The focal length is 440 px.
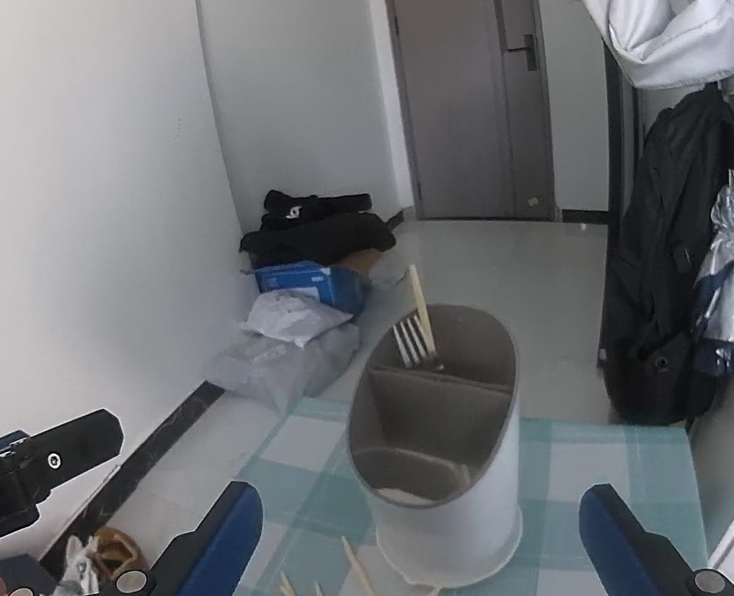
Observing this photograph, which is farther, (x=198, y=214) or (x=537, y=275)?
(x=537, y=275)

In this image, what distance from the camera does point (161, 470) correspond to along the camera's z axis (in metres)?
1.06

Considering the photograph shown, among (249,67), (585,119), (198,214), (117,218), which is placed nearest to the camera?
(117,218)

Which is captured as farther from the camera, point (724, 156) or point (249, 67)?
point (249, 67)

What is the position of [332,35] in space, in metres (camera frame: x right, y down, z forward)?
(-0.203, -1.268, 1.875)

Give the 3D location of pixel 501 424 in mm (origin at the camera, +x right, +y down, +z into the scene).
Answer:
(79, 74, 247)

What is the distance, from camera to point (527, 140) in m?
2.24

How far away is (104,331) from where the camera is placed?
3.250 ft

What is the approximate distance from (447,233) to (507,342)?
2200 mm

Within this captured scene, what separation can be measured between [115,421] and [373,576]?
243 mm

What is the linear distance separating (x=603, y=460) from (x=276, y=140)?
1.59 m

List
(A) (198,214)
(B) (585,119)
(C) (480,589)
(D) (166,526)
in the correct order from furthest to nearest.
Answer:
(B) (585,119) > (A) (198,214) > (D) (166,526) > (C) (480,589)

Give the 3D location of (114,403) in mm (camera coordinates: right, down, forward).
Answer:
(-665, 243, 1002)

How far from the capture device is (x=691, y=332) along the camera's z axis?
0.41m

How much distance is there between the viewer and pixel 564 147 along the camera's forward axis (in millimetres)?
2158

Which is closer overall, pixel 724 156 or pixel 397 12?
pixel 724 156

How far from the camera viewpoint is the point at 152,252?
3.697 feet

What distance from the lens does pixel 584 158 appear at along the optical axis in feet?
7.00

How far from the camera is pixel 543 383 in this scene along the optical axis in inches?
43.35

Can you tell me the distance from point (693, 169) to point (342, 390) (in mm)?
1041

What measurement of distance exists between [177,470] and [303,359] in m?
0.47

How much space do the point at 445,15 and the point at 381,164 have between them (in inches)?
37.73

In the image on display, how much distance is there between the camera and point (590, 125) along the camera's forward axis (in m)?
2.03
